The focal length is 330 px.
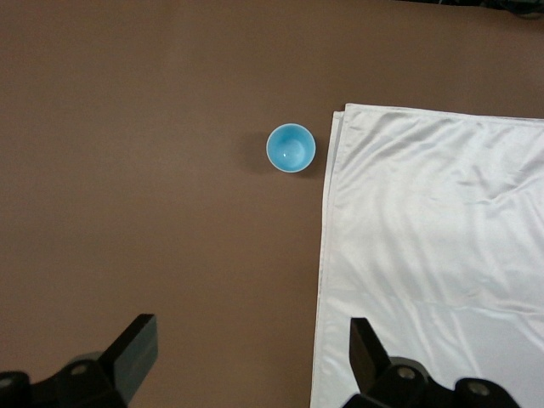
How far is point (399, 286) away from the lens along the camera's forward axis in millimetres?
605

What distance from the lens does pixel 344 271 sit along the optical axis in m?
0.609

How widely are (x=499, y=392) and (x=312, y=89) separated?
56.6cm

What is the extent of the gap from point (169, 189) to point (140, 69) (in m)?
0.228

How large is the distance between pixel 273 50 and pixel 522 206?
0.530 metres

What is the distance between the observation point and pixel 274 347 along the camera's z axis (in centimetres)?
62.3

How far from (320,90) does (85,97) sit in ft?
1.434

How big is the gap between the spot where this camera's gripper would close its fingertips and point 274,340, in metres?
0.496

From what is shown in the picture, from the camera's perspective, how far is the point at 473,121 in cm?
58.2

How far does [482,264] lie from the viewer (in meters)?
0.597

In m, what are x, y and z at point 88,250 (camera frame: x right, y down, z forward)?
(-0.355, 0.082, 0.625)

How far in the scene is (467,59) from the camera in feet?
1.896

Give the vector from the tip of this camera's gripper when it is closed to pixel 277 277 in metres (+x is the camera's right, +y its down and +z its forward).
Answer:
(0.016, 0.068, 0.451)

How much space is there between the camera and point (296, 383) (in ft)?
2.053

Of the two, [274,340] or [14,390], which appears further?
[274,340]

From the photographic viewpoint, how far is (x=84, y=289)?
0.629m

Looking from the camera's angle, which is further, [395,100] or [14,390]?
[395,100]

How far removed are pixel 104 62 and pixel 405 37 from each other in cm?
55.1

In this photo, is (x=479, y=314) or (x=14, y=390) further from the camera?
(x=479, y=314)

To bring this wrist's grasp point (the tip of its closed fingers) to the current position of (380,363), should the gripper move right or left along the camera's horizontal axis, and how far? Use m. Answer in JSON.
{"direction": "right", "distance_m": 0.047}

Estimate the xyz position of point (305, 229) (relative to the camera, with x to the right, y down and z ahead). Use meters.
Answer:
(0.057, 0.039, 0.608)

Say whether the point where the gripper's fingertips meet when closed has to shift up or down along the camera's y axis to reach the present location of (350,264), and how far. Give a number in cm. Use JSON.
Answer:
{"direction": "down", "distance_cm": 4.3}

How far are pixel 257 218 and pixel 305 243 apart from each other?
0.325 ft

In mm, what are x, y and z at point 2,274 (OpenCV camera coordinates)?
(-528, 131, 633)

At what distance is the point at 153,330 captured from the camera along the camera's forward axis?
5.87 inches
